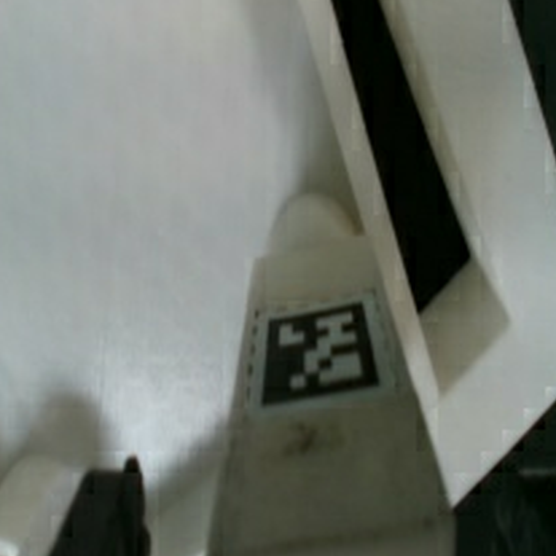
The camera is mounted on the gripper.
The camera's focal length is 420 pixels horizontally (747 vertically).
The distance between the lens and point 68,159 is 5 inches.
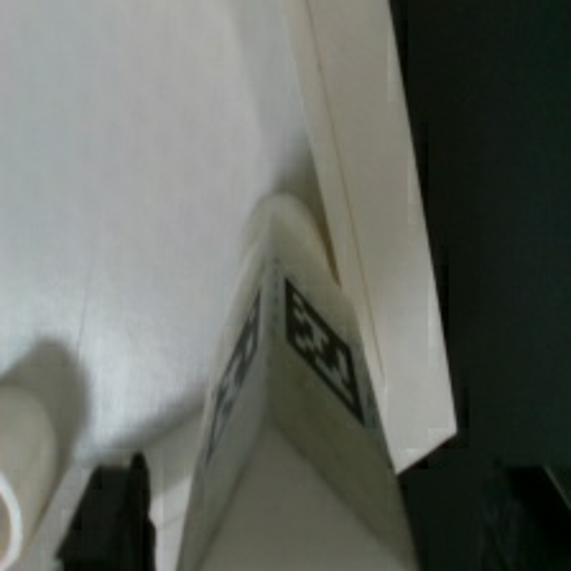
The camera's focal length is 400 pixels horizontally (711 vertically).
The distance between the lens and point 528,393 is 7 inches.
